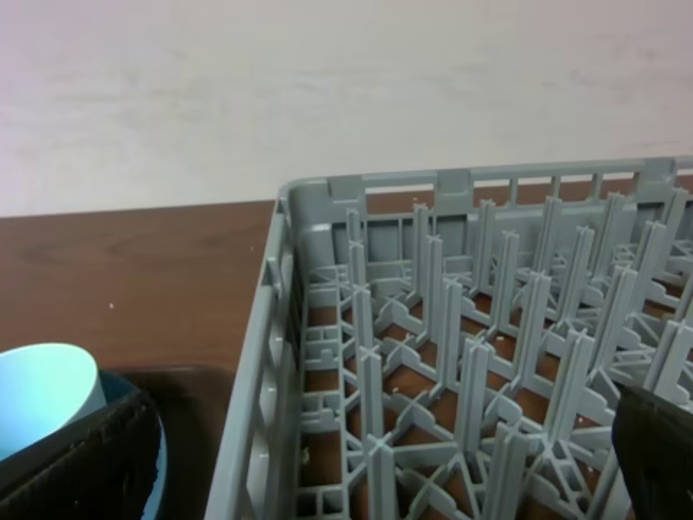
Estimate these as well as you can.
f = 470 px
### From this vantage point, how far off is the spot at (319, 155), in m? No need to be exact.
Close to 0.58m.

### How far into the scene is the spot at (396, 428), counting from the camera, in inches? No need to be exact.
Maybe 11in.

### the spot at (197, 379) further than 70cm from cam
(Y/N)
N.

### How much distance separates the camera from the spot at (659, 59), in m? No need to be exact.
The camera is 0.52m from the spot at (659, 59).

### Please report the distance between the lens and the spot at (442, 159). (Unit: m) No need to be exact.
The spot at (442, 159) sits about 0.58m away.

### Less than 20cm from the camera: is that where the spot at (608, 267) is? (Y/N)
N.

